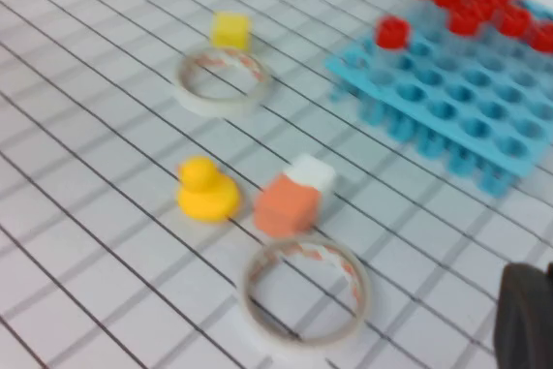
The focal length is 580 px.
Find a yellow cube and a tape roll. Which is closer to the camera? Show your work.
Yellow cube: at (230, 27), depth ≈ 58.2 cm
Tape roll: at (200, 105), depth ≈ 52.2 cm
Depths: 52.2 < 58.2
Answer: tape roll
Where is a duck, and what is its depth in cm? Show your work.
Location: (207, 197)
Edge pixels: (208, 221), (210, 160)
Size in pixels = √((210 − 208)² + (221 − 160)²) = 61 px
Physical size ≈ 4.5 cm
Distance from the camera = focal length × physical size ÷ size in pixels = 580 × 4.5 ÷ 61 = 42.8 cm
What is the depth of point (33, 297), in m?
0.385
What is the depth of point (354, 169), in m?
0.494
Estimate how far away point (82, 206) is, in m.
0.441
